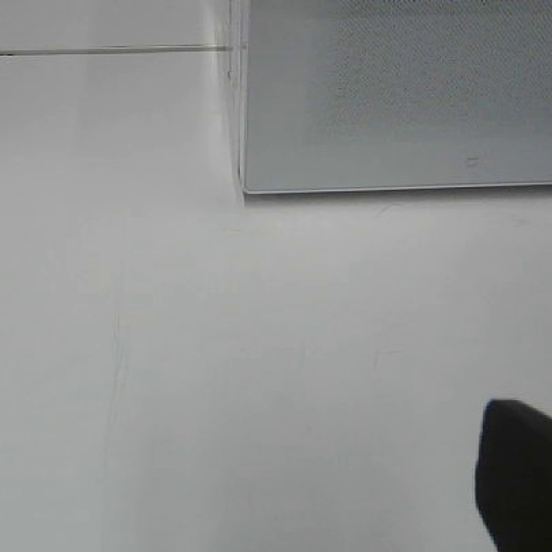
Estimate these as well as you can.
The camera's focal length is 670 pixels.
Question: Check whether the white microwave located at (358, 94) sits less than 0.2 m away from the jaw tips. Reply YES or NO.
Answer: NO

